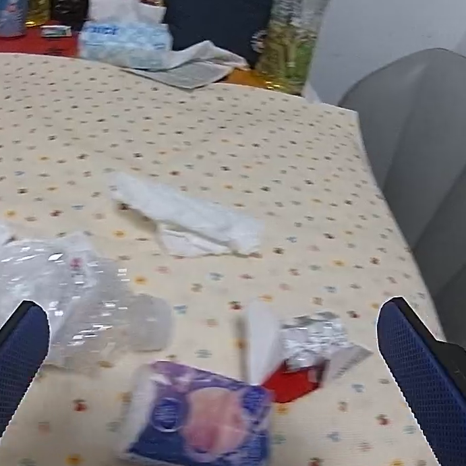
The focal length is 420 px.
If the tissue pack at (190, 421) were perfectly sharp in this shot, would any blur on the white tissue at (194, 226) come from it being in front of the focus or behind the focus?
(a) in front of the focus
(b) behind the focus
b

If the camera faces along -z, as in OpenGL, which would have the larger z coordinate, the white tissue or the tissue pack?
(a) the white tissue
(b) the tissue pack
b

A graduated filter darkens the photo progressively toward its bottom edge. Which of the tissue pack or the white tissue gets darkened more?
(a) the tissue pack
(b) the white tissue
a

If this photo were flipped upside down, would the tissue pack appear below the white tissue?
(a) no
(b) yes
a

